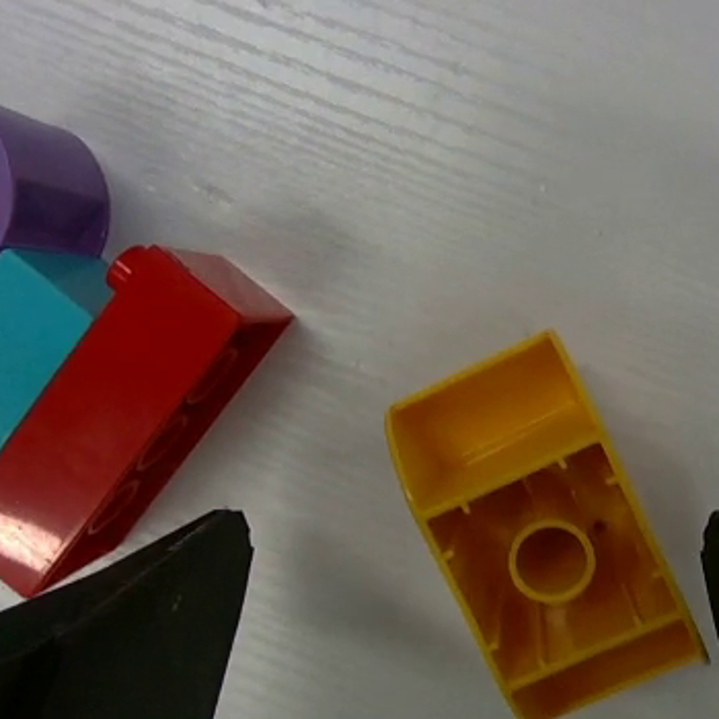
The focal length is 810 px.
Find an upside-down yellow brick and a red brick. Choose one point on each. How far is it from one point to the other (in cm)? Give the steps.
Upside-down yellow brick: pixel (539, 533), depth ≈ 12.8 cm
Red brick: pixel (120, 420), depth ≈ 13.4 cm
Difference in the image plane ≈ 7.1 cm
Depth difference = 13.4 − 12.8 = 0.6 cm
Distance = √(difference in the image plane² + depth difference²) = √(7.1² + 0.6²) = 7.1 cm
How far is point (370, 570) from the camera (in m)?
0.167
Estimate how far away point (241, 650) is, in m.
0.171
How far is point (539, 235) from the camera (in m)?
0.157
